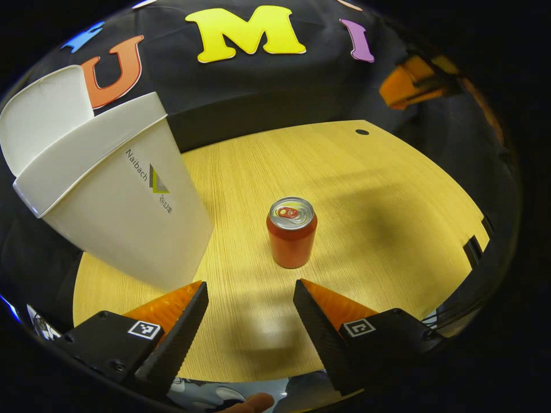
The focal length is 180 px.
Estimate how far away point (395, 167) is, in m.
0.36
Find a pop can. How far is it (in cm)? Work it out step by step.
Location: (291, 231)
Endpoints: (268, 232), (315, 232)
Span in the image = 315 - 268 = 47 px
True span ≈ 5.2 cm
Depth = focal length * true span / span in the image = 180 * 5.2 / 47 = 19.9 cm
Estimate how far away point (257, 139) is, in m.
0.58
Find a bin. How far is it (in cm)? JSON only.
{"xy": [116, 195], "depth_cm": 13.6}
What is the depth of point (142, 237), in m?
0.17
